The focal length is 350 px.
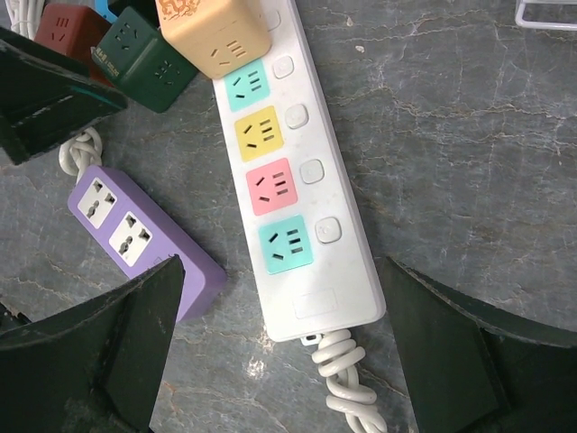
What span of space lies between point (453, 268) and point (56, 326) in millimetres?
216

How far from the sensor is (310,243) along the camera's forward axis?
23.1 cm

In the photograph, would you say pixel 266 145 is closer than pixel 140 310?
No

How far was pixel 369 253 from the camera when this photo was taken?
0.727 ft

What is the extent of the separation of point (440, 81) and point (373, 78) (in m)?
0.047

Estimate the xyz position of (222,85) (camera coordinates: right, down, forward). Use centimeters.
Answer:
(-5.1, -10.3, 27.5)

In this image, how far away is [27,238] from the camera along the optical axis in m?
0.385

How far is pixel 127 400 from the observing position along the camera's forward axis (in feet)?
0.324

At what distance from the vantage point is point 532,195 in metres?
0.213

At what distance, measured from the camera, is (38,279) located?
0.371 meters

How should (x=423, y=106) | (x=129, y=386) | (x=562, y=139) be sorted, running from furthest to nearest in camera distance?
(x=423, y=106), (x=562, y=139), (x=129, y=386)

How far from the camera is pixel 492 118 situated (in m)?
0.227

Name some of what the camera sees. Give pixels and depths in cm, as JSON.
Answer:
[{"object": "purple strip", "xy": [135, 230], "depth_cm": 28.3}, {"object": "white power strip", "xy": [306, 198], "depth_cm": 23.6}]

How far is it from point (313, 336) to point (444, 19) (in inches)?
9.48

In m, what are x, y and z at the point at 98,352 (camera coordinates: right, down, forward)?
(-0.046, 0.033, 0.084)

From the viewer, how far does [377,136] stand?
10.01 inches

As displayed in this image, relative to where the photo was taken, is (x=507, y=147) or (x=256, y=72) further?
(x=256, y=72)

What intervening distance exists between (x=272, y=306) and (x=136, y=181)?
0.192m
